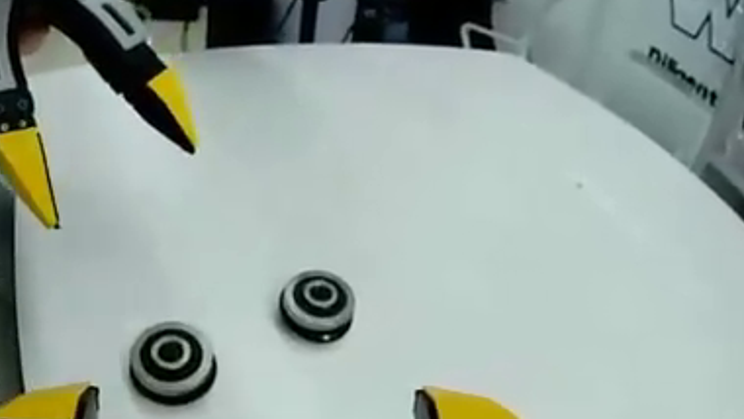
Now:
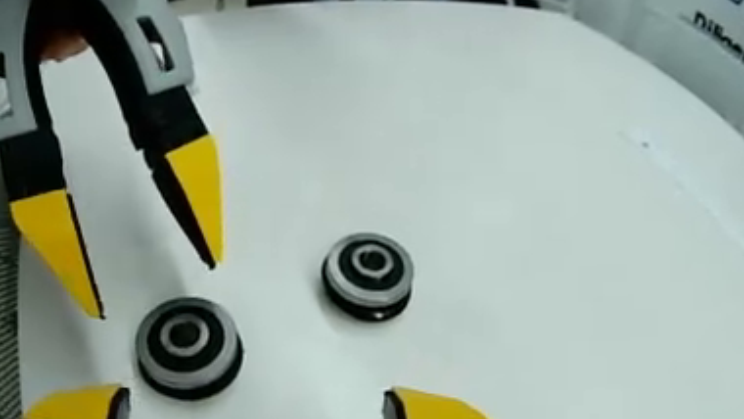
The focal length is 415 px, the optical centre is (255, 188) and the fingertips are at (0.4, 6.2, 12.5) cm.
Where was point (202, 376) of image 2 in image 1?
[184, 385]
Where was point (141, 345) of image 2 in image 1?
[135, 358]
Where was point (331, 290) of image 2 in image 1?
[287, 317]
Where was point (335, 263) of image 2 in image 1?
[290, 295]
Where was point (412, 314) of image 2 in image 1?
[352, 337]
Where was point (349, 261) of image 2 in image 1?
[302, 293]
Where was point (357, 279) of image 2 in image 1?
[308, 308]
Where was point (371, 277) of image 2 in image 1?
[319, 306]
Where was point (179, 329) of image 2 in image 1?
[166, 347]
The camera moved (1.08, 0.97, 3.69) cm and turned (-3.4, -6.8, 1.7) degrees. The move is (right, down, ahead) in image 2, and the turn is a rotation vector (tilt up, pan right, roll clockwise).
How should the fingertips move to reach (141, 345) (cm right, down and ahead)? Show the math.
In image 1: (135, 358)
Lens distortion: too large to triangulate
Depth ≈ 15.2 cm
Right of the camera ≈ -4.5 cm
Down from the camera ≈ 6.2 cm
From the fingertips = (right, down, depth) - fingertips = (-4.5, 6.2, 15.2) - (0.4, 6.2, 12.5) = (-4.9, 0.0, 2.7) cm
Between the fingers? no
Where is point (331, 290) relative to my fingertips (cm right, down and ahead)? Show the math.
In image 1: (287, 317)
Lens distortion: small
Corrected for the turn = (287, 317) rotated by (3.4, 6.8, -1.7) degrees = (340, 291)
Parallax in x = 340 - 331 = 9 px, too small to triangulate
Depth ≈ 18.1 cm
Right of the camera ≈ 3.5 cm
Down from the camera ≈ 4.6 cm
From the fingertips = (right, down, depth) - fingertips = (3.5, 4.6, 18.1) - (0.4, 6.2, 12.5) = (3.1, -1.6, 5.6) cm
Between the fingers? no
